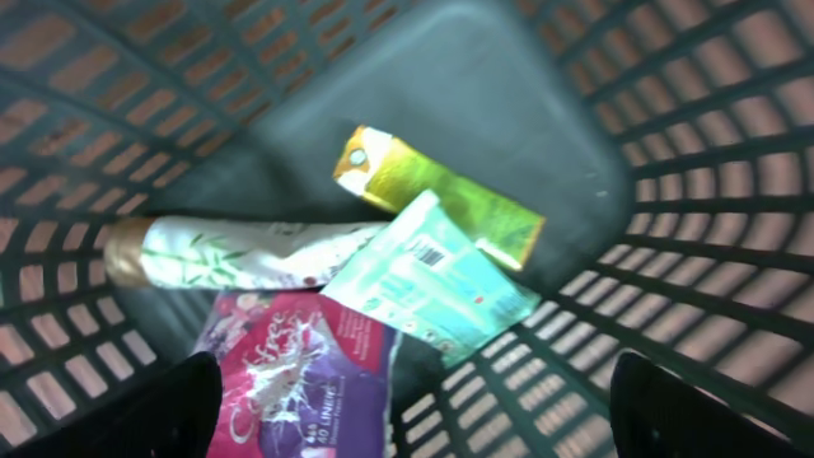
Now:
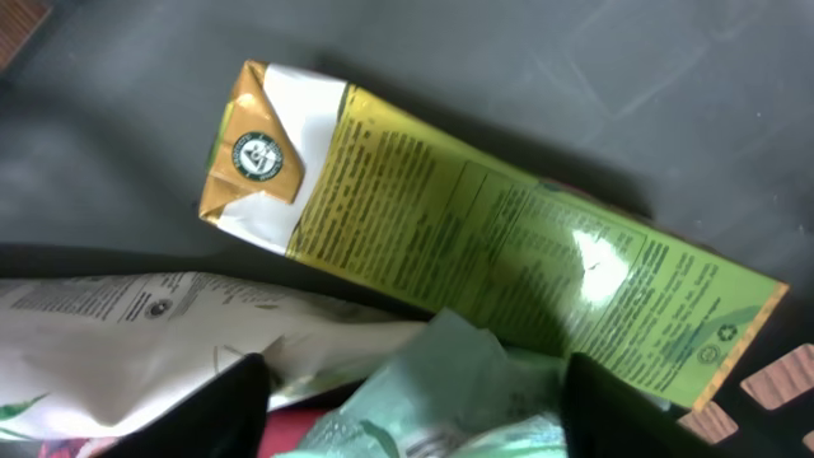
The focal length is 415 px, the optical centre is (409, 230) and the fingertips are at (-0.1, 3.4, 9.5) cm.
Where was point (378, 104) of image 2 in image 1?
[401, 144]
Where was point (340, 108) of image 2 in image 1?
[389, 143]
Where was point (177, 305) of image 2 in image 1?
[297, 231]
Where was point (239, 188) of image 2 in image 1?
[349, 167]
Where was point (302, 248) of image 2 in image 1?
[368, 191]
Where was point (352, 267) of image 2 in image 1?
[385, 199]
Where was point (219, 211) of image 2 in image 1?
[340, 175]
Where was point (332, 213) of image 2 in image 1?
[381, 180]
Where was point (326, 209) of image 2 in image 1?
[379, 178]
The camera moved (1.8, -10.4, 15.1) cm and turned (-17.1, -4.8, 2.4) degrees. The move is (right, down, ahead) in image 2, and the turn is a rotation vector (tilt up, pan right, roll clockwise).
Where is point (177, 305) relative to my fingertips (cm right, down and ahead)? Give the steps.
In image 1: (297, 231)
Lens distortion: small
Without the rotation = (297, 231) rotated by (17.1, 4.8, -2.4) degrees = (327, 109)
Disparity in y = 109 - 305 = -196 px
Pixels from centre = 109 - 230 = -121 px
Depth = (focal length * move down - pixels from centre * move ahead) / disparity = (415 * (-10.4) - (-121) * 15.1) / (-196) = (-4316 - (-1827.1)) / (-196) = -2488.9 / (-196) = 12.7 cm
Right of the camera = (x - centre x) * depth / focal length = (177 - 409) * 12.7 / 415 = -7.1 cm
Down from the camera = (y - centre y) * depth / focal length = (305 - 230) * 12.7 / 415 = 2.3 cm
Offset = (right, down, depth) - fingertips = (-7.1, 2.3, 12.7) - (-0.1, 3.4, 9.5) = (-7.0, -1.1, 3.2) cm
If I closed now, would that point be between the fingertips? no
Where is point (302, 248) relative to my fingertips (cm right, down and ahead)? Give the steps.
In image 1: (368, 191)
Lens distortion: small
Without the rotation = (368, 191) rotated by (17.1, 4.8, -2.4) degrees = (397, 60)
Disparity in y = 60 - 248 = -188 px
Pixels from centre = 60 - 230 = -170 px
Depth = (focal length * move down - pixels from centre * move ahead) / disparity = (415 * (-10.4) - (-170) * 15.1) / (-188) = (-4316 - (-2567)) / (-188) = -1749 / (-188) = 9.3 cm
Right of the camera = (x - centre x) * depth / focal length = (302 - 409) * 9.3 / 415 = -2.4 cm
Down from the camera = (y - centre y) * depth / focal length = (248 - 230) * 9.3 / 415 = 0.4 cm
Offset = (right, down, depth) - fingertips = (-2.4, 0.4, 9.3) - (-0.1, 3.4, 9.5) = (-2.3, -3.0, -0.2) cm
If I closed now, would that point be between the fingertips? no
